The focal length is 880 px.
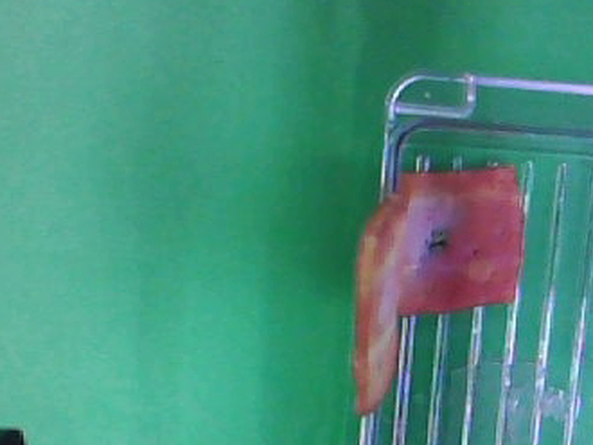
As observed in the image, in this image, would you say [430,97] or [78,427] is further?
[78,427]

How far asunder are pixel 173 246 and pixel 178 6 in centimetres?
6.9

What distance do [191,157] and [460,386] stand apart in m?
0.109

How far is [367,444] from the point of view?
276 mm

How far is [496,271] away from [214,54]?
0.349ft

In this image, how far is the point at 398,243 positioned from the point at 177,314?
9.5 centimetres

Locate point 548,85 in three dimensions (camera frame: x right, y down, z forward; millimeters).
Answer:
(65, -36, 226)

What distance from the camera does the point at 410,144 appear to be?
266mm

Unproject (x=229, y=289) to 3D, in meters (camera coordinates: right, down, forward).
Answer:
(-0.020, 0.020, 0.269)

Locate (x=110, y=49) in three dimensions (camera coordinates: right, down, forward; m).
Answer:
(-0.053, -0.049, 0.260)

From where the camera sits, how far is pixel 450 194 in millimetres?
266

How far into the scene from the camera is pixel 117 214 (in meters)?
0.265

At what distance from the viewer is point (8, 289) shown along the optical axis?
0.266m

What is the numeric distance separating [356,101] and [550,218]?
7.1 centimetres

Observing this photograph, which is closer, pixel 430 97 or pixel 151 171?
pixel 430 97

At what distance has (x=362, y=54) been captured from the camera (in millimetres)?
264

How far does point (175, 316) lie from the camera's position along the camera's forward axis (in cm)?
26.9

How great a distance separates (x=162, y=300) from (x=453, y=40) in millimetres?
117

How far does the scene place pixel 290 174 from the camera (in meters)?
0.266

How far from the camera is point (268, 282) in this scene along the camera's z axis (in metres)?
0.269
